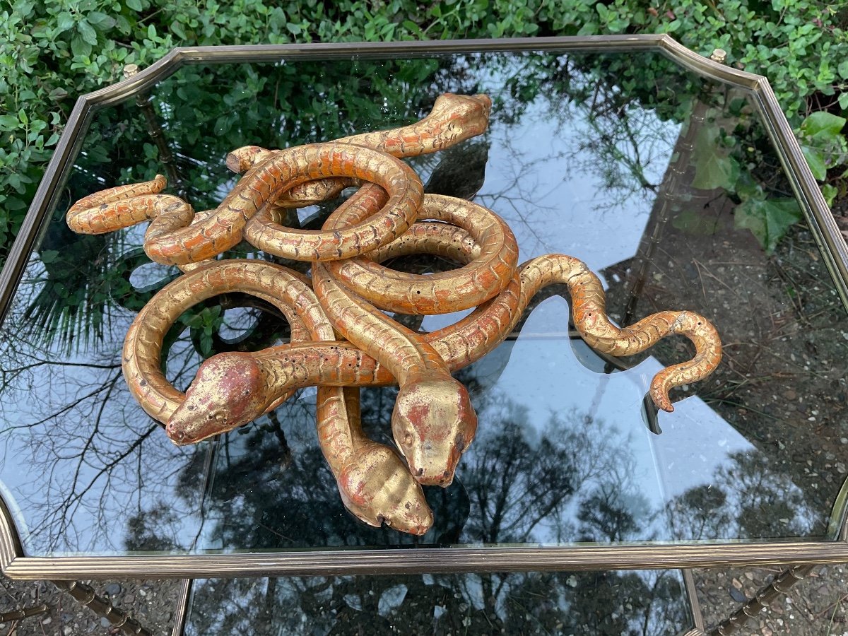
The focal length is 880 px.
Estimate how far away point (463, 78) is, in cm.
102.6
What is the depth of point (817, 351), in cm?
83.0
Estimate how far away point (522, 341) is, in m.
0.848
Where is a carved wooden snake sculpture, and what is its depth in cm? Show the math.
Location: (352, 304)
Edges: (73, 228), (719, 355)
Apparent size = √((719 - 73)² + (355 - 228)²) = 658 px
Real size ≈ 55.0 cm
Distance from the camera = focal length × real size / apparent size = 880 × 55.0 / 658 = 73.6 cm
